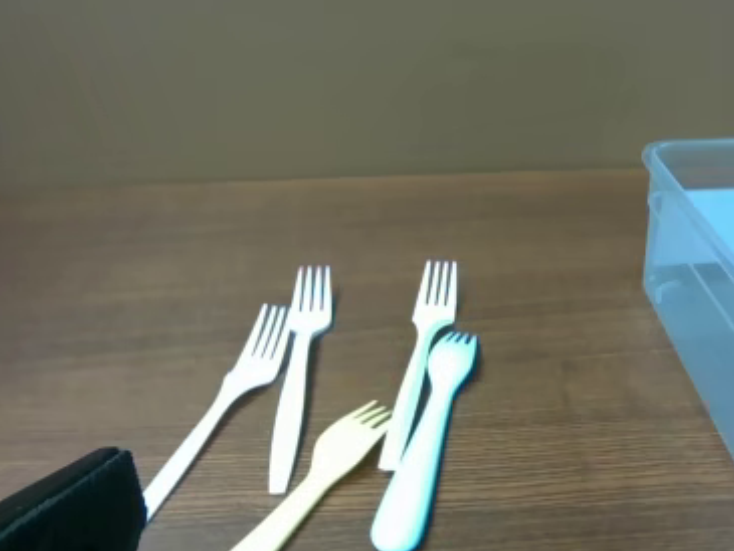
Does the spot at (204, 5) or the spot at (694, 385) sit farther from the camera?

Comparing the spot at (204, 5) with the spot at (694, 385), the object at greater depth is the spot at (204, 5).

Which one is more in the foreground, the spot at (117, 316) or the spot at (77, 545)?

For the spot at (117, 316) versus the spot at (77, 545), closer to the camera is the spot at (77, 545).

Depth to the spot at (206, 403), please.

The spot at (206, 403) is at a depth of 37.7 cm.

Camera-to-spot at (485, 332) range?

From the viewpoint of this photo, the spot at (485, 332) is 40.4 cm away.

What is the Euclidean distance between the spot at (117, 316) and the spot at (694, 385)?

A string stretched from the spot at (117, 316) to the spot at (694, 385) would measure 36.6 cm.

